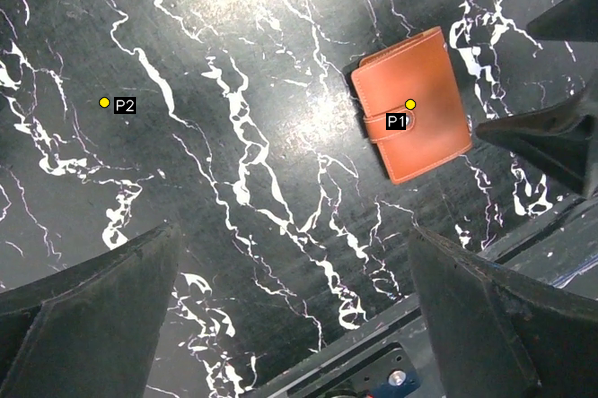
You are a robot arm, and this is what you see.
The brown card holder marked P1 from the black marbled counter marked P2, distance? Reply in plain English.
Straight-line distance, the brown card holder marked P1 to the black marbled counter marked P2: 22.7 cm.
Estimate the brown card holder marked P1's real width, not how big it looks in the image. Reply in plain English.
Edge to edge, the brown card holder marked P1 spans 8.3 cm.
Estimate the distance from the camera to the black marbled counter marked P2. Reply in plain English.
The black marbled counter marked P2 lies at roughly 27.2 cm from the camera.
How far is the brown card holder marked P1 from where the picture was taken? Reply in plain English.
In camera coordinates, the brown card holder marked P1 has a depth of 30.5 cm.
